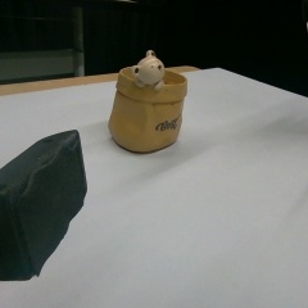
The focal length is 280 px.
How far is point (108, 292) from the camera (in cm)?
16.8
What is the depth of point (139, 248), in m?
0.200
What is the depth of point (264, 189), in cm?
29.1
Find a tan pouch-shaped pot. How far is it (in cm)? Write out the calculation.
Location: (145, 118)
Edges: (139, 151), (157, 58)
Size in the image = √((157 − 139)² + (151 − 58)²) = 95 px
Physical size ≈ 10.0 cm
Depth = focal length × physical size / size in the image = 280 × 10.0 / 95 = 29.5 cm
